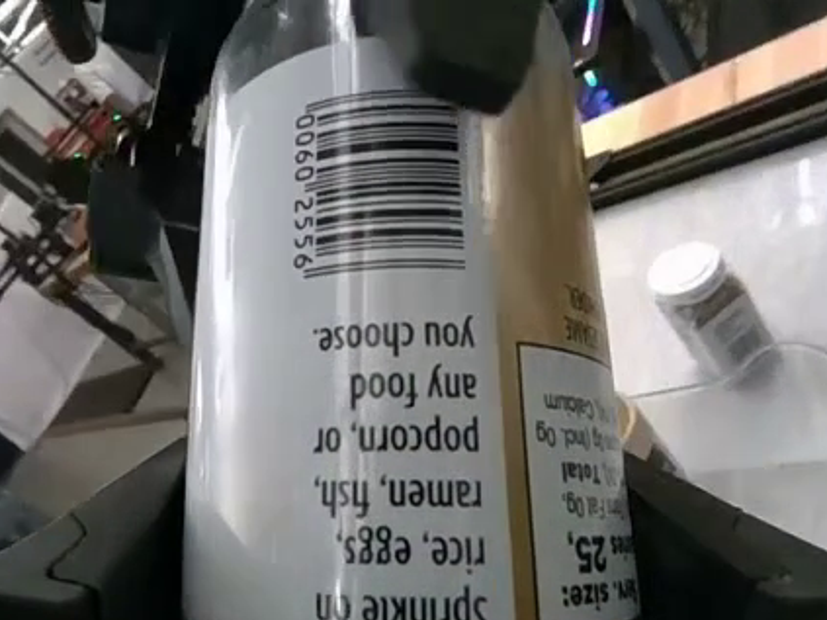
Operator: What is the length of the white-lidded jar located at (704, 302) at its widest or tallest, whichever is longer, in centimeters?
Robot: 9.6 cm, roughly.
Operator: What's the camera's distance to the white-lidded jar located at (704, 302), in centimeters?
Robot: I'd say 41.3 cm.
